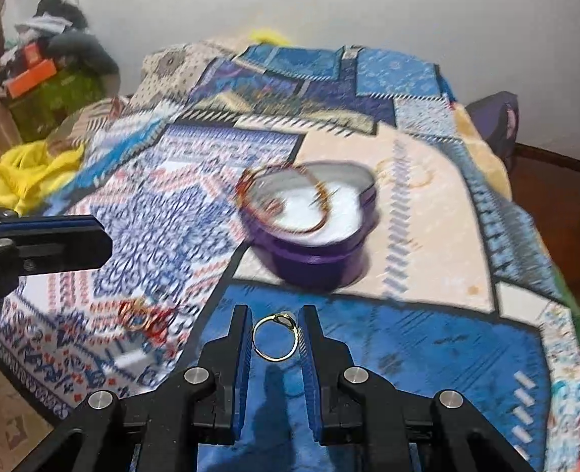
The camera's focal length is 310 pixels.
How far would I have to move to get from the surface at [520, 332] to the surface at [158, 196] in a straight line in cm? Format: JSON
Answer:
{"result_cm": 30.8}
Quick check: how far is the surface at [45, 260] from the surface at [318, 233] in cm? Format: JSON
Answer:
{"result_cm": 15.0}
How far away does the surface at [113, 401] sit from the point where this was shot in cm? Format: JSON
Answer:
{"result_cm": 6.1}
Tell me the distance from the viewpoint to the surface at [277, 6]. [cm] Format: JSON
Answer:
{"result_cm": 114.5}
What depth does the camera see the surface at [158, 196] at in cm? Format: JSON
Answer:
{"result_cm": 27.6}
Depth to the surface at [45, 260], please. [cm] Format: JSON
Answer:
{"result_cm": 8.8}
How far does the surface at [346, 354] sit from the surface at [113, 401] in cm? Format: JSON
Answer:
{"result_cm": 6.9}
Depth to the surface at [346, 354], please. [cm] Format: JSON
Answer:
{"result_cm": 9.1}
